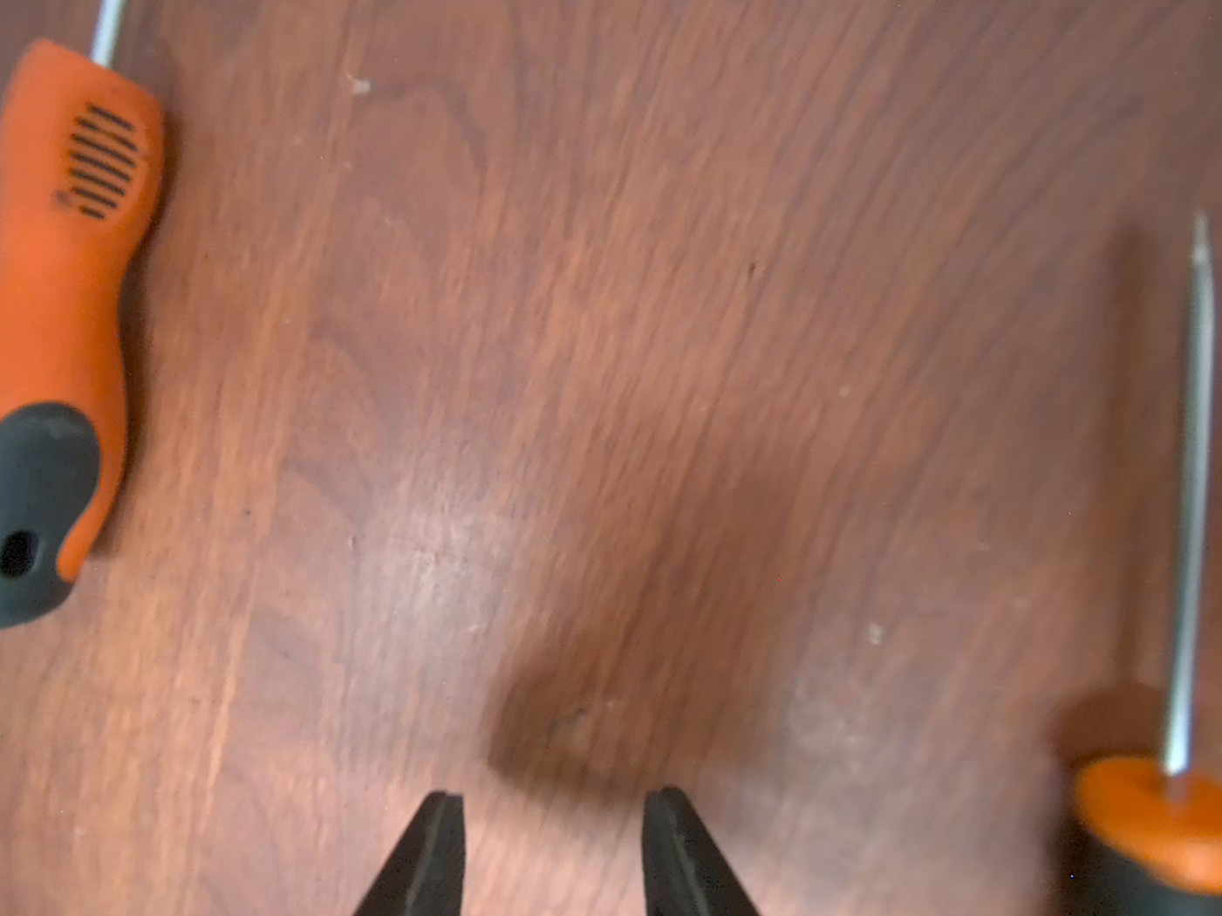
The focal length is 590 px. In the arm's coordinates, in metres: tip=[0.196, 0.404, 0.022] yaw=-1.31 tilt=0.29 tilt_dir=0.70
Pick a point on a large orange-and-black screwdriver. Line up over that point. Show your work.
Large orange-and-black screwdriver: pixel (13, 442)
Where the gripper would land: (570, 788)
Offset right in the picture ≈ -0.083 m
Offset up in the picture ≈ 0.058 m
Picture right, in the arm's axes = (cos(yaw), sin(yaw)) = (cos(-1.31), sin(-1.31)) = (0.258, -0.966)
Picture up, in the arm's axes = (-sin(yaw), cos(yaw)) = (0.966, 0.258)
Move = offset right * picture right + offset up * picture up = -0.083 * (0.258, -0.966) + 0.058 * (0.966, 0.258) = (0.035, 0.095) m
New position = tip + move = (0.196, 0.404) + (0.035, 0.095) = (0.231, 0.499) m
Length of the move = sqrt(0.035^2 + 0.095^2) = 0.101 m
Already lined up (within 0.02 m)? 0.101 >= 0.02, so no
